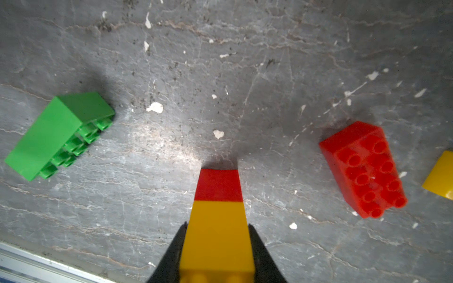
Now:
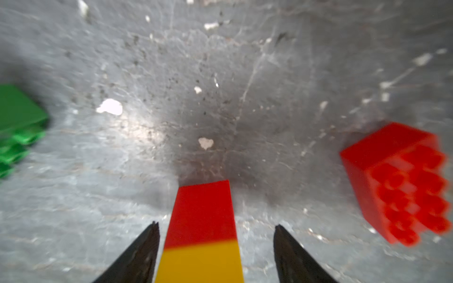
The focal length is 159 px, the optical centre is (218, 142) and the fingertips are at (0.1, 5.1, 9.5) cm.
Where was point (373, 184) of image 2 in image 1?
[340, 164]
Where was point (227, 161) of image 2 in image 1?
[233, 148]
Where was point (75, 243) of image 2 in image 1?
[117, 211]
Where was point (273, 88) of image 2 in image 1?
[266, 95]
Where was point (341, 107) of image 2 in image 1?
[317, 109]
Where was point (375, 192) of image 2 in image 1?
[344, 172]
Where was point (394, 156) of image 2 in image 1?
[354, 143]
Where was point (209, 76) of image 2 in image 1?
[222, 87]
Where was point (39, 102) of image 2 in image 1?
[110, 104]
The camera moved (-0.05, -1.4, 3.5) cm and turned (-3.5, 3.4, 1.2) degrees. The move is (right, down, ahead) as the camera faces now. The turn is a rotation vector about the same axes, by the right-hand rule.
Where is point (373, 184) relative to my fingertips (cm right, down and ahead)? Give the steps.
Same point in image 1: (340, 164)
Lens distortion: small
Without the rotation = (340, 164) rotated by (3.5, -3.4, -1.2) degrees = (325, 151)
Parallax in x = 325 − 373 = -48 px
Pixels from centre = 325 − 218 = 107 px
Depth = (focal length × move right − pixels from centre × move ahead) ÷ parallax = (159 × (-0.05) − 107 × 3.5) ÷ (-48) = (-7.95 − 374.5) ÷ (-48) = -382.45 ÷ (-48) = 8.0 cm
Right of the camera = (x − centre x) × depth ÷ focal length = (373 − 218) × 8.0 ÷ 159 = 7.8 cm
Down from the camera = (y − centre y) × depth ÷ focal length = (184 − 142) × 8.0 ÷ 159 = 2.1 cm
From the fingertips = (right, down, depth) − fingertips = (7.8, 2.1, 8.0) − (0.1, 5.1, 9.5) = (7.7, -3.0, -1.5) cm
Would closing now pinch that exact spot? no
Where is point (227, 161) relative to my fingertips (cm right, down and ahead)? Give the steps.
Same point in image 1: (233, 148)
Lens distortion: small
Without the rotation = (233, 148) rotated by (3.5, -3.4, -1.2) degrees = (224, 138)
Parallax in y = 138 − 161 = -23 px
Pixels from centre = 138 − 142 = -4 px
Depth = (focal length × move down − pixels from centre × move ahead) ÷ parallax = (159 × (-1.4) − (-4) × 3.5) ÷ (-23) = (-222.6 − (-14)) ÷ (-23) = -208.6 ÷ (-23) = 9.1 cm
Right of the camera = (x − centre x) × depth ÷ focal length = (227 − 218) × 9.1 ÷ 159 = 0.5 cm
Down from the camera = (y − centre y) × depth ÷ focal length = (161 − 142) × 9.1 ÷ 159 = 1.1 cm
From the fingertips = (right, down, depth) − fingertips = (0.5, 1.1, 9.1) − (0.1, 5.1, 9.5) = (0.4, -4.0, -0.4) cm
Would closing now pinch that exact spot? no
